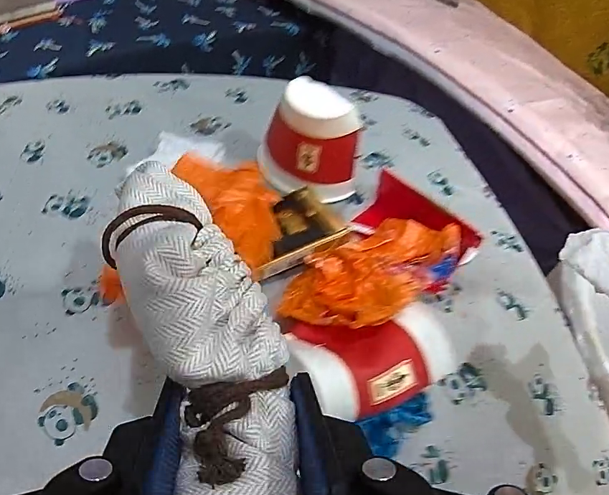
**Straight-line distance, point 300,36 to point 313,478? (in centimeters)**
83.3 cm

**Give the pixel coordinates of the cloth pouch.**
214,350

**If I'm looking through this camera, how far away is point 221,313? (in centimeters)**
10.6 cm

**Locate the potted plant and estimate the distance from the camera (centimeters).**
I'd need a view that shows the potted plant, and this one doesn't.

